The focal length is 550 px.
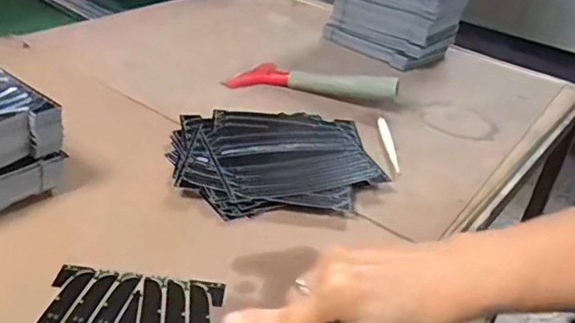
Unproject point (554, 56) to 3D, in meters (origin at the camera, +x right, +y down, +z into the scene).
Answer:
(0.760, -0.299, 1.589)

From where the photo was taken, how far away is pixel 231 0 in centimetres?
100.2

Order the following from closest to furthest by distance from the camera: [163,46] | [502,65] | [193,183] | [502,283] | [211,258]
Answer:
[502,283] → [211,258] → [193,183] → [163,46] → [502,65]

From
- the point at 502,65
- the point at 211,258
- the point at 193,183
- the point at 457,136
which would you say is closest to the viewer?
the point at 211,258

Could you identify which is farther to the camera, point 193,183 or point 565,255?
point 193,183

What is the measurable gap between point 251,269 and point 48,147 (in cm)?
19.5

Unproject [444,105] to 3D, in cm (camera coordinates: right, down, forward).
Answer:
(20.3, -7.3, 71.7)

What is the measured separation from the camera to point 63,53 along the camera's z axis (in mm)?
708

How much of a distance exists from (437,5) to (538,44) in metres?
0.974

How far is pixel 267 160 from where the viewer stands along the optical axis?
532mm

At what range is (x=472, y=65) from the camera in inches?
33.18

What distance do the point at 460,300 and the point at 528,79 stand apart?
637 millimetres

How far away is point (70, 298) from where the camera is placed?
37.6cm

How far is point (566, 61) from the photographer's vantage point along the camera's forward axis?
1.595 metres

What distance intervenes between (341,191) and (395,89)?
0.708ft

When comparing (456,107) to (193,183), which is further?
(456,107)

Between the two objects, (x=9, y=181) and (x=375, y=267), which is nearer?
(x=375, y=267)

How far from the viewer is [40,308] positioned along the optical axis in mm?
364

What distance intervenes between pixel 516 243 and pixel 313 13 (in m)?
0.775

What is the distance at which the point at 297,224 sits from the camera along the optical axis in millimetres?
474

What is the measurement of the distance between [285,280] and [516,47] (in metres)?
1.459

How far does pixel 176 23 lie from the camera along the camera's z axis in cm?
83.3

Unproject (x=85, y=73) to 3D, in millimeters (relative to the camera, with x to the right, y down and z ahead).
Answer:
(-252, -110, 677)
